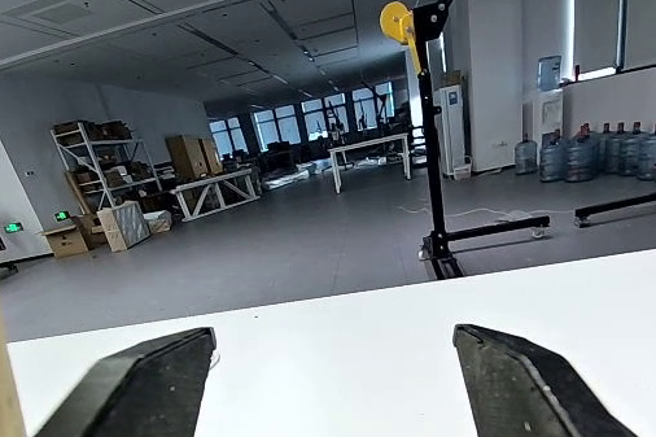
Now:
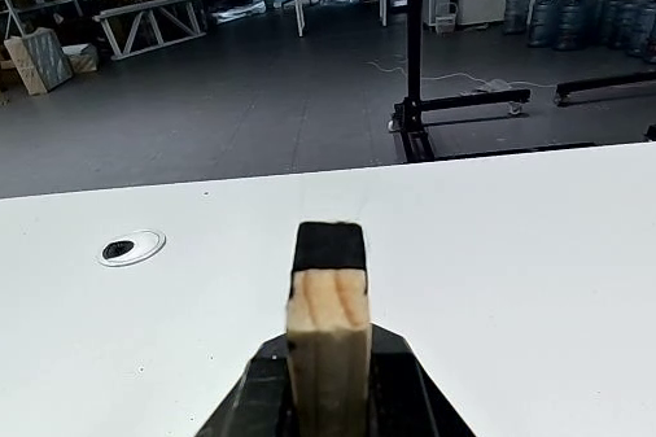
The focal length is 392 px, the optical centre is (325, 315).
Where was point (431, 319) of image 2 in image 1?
hidden
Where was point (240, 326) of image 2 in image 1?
[286, 427]
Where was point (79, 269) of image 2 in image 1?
hidden
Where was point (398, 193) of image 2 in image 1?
[428, 306]
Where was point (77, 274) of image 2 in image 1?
hidden
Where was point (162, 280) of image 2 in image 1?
[217, 390]
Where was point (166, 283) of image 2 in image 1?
[220, 392]
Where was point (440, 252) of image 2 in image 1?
hidden
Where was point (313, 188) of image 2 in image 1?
[350, 306]
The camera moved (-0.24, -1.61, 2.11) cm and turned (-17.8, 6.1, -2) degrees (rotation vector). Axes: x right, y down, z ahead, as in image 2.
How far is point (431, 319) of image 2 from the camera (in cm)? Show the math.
In image 1: hidden, so can't triangulate
Depth by eye: about 22.9 cm
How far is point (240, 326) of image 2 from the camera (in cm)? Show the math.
In image 1: (286, 427)
Lens distortion: small
With the camera's turn undone = (286, 427) rotated by (17.8, -6.1, 2) degrees = (244, 301)
Disparity in y = 301 - 326 = -25 px
Pixels from centre = 301 - 315 = -14 px
Depth = (focal length * move down - pixels from centre * move ahead) / disparity = (392 * (-1.61) - (-14) * 2.11) / (-25) = (-631.12 - (-29.54)) / (-25) = -601.58 / (-25) = 24.1 cm
